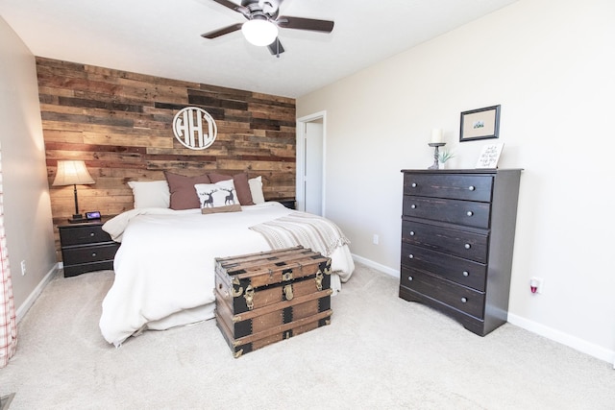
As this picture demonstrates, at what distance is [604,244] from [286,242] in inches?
83.3

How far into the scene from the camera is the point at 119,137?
3613 mm

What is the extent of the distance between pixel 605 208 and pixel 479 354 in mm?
1167

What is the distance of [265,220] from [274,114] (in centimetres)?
243

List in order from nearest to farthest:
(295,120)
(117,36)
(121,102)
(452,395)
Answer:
(452,395)
(117,36)
(121,102)
(295,120)

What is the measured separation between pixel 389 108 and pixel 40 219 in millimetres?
3777

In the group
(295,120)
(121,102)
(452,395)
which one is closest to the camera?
(452,395)

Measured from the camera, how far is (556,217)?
6.42 ft

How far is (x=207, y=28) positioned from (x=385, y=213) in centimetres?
249

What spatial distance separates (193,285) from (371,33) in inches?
100

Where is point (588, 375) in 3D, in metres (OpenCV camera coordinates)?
(1.58, 0.96, 1.63)

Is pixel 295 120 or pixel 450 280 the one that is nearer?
pixel 450 280

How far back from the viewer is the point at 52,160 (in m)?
3.29

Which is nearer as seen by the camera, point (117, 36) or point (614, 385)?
point (614, 385)

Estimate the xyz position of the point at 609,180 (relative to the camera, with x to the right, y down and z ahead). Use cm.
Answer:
(180, -14, 173)

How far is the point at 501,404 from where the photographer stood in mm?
1422

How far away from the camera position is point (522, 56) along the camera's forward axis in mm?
2072

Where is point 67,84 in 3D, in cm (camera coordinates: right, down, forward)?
(-273, -138, 330)

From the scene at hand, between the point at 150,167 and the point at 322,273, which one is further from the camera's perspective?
the point at 150,167

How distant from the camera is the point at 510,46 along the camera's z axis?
2127 millimetres

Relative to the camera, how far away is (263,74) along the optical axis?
11.9 feet

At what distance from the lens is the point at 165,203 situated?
3.58m

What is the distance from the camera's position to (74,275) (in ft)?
10.2
